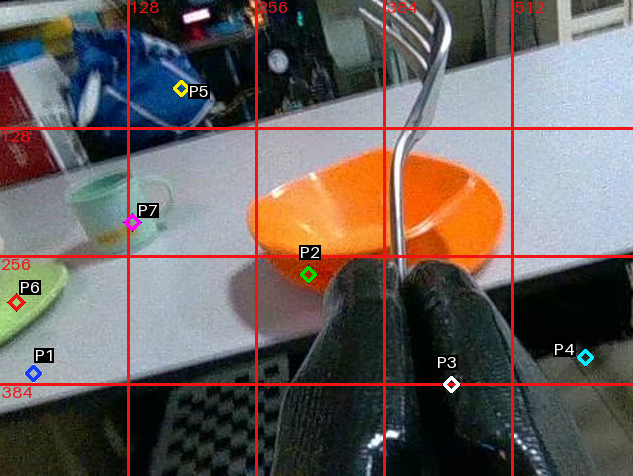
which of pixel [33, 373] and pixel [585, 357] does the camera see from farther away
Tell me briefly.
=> Of pixel [33, 373] and pixel [585, 357], the more distant from the viewpoint is pixel [585, 357].
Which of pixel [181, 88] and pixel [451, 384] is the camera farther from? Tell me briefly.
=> Between pixel [181, 88] and pixel [451, 384], the one lying at greater depth is pixel [181, 88].
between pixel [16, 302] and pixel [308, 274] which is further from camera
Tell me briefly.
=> Comparing how far pixel [16, 302] and pixel [308, 274] are from the camera, the farther is pixel [16, 302].
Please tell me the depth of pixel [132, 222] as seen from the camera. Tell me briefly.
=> From the viewpoint of this photo, pixel [132, 222] is 61.3 centimetres away.
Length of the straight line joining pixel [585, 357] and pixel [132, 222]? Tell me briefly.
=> Pixel [132, 222] lies at a distance from pixel [585, 357] of about 100.1 centimetres.
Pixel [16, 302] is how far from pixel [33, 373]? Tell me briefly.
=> In the real scene, pixel [33, 373] and pixel [16, 302] are separated by 14.3 centimetres, point to point.
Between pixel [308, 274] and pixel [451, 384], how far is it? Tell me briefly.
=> distance from pixel [451, 384] to pixel [308, 274] is roughly 33.7 centimetres
